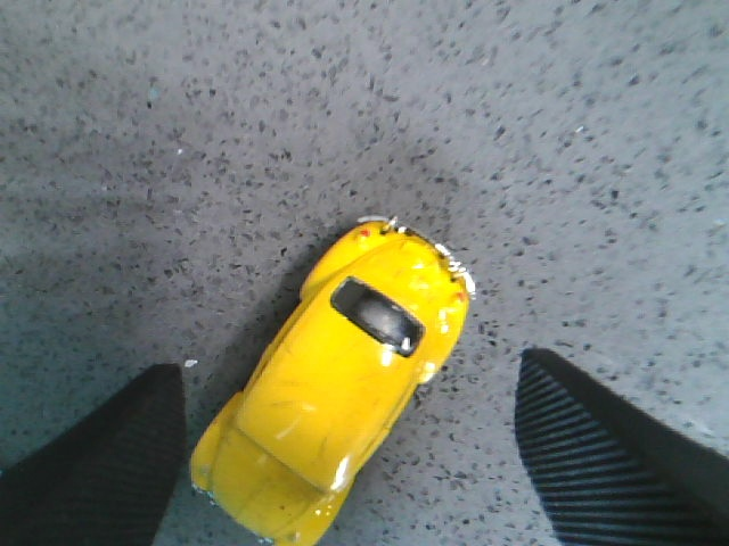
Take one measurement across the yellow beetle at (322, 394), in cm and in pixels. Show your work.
True size ≈ 9.5 cm
Opposite edges: (235, 519), (430, 241)
Size in pixels = √((430 - 235)² + (519 - 241)²) = 340 px
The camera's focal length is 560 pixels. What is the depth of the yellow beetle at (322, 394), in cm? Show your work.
Distance from the camera = focal length · true size / size in pixels = 560 · 9.5 / 340 = 15.6 cm
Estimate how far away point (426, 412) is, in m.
0.181
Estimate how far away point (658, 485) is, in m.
0.066
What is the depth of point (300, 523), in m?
0.154
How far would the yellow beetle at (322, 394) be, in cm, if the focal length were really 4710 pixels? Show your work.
Distance from the camera = focal length · true size / size in pixels = 4710 · 9.5 / 340 = 131.6 cm
